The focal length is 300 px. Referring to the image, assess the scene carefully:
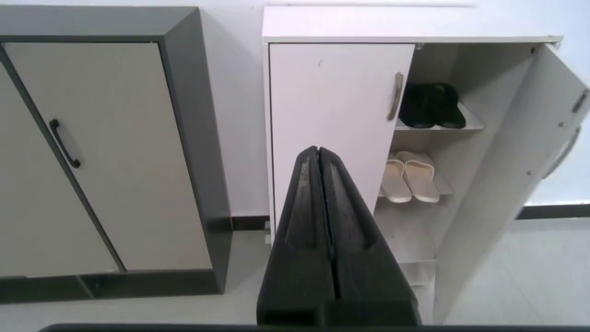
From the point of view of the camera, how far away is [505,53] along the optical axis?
1.991 ft

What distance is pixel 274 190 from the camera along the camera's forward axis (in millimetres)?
674

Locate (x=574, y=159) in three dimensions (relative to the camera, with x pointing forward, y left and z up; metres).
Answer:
(1.058, -0.981, 0.038)

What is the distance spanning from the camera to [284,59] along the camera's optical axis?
502mm

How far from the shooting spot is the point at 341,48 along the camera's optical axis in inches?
19.60

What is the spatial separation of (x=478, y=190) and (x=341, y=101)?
1.366 feet

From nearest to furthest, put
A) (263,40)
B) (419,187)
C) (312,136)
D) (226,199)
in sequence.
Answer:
(263,40) → (312,136) → (419,187) → (226,199)

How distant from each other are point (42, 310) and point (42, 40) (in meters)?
0.831

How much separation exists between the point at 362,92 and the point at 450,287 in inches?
24.98

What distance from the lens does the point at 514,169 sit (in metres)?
0.599

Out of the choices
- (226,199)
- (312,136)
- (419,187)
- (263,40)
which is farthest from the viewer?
(226,199)

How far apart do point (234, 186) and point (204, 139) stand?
334mm

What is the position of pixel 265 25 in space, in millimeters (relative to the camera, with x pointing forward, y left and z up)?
(541, 51, 257)

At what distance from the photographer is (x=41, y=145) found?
1.898ft

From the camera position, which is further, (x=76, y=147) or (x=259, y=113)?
(x=259, y=113)

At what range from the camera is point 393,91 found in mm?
552

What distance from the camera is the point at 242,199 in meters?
1.069

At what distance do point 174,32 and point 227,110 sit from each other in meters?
0.341

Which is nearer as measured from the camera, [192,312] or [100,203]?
[100,203]

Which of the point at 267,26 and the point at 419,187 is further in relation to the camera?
the point at 419,187

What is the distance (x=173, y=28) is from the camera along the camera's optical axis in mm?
518

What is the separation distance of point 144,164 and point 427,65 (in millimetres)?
735

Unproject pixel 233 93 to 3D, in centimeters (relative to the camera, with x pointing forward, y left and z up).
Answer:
(82.9, 16.3, 20.8)
